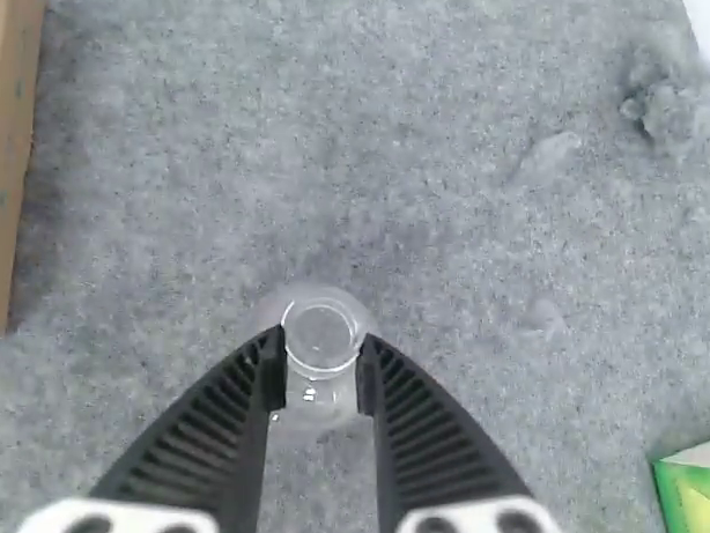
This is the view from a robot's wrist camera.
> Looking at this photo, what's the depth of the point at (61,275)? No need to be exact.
22 cm
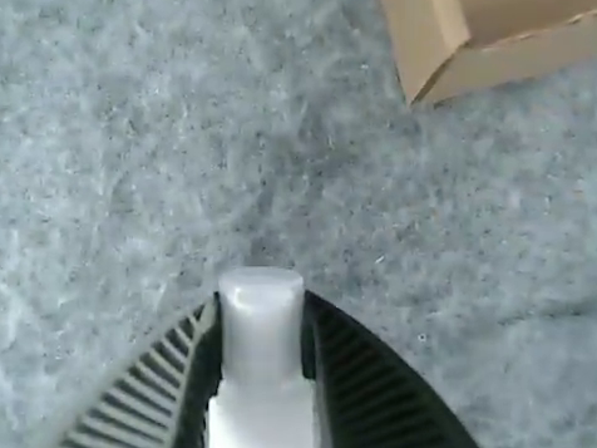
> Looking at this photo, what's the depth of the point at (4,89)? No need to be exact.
17 cm
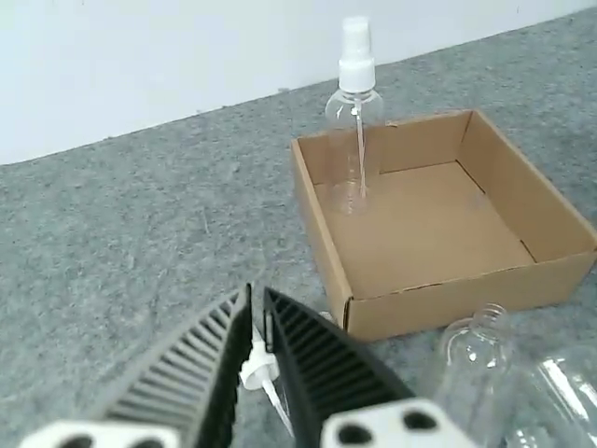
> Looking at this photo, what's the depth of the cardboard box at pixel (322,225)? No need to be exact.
29 cm
